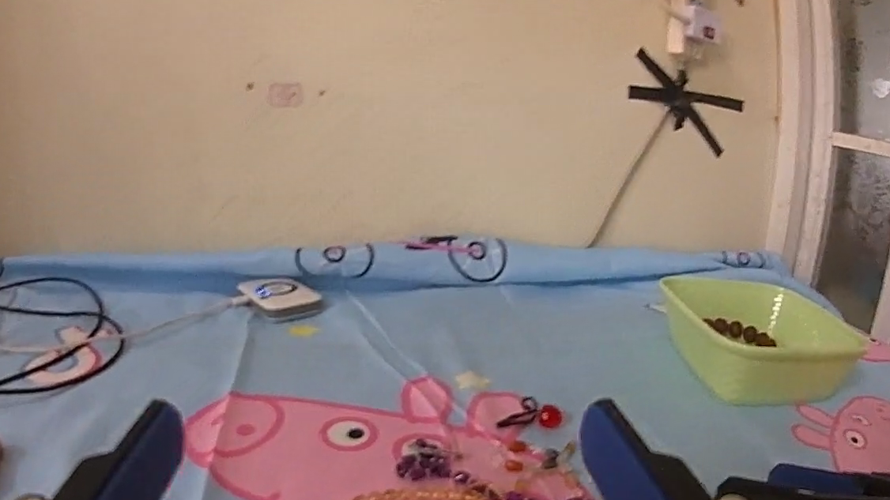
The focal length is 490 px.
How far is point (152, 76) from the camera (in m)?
0.451
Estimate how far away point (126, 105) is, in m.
0.456
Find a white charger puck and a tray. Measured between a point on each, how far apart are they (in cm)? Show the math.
White charger puck: pixel (283, 300), depth ≈ 44.4 cm
Tray: pixel (762, 377), depth ≈ 25.8 cm
Offset across the image ≈ 36.0 cm
Depth offset = 44.4 − 25.8 = 18.6 cm
Straight-line distance = √(offset across the image² + depth offset²) = √(36.0² + 18.6²) = 40.5 cm
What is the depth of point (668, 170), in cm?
55.9
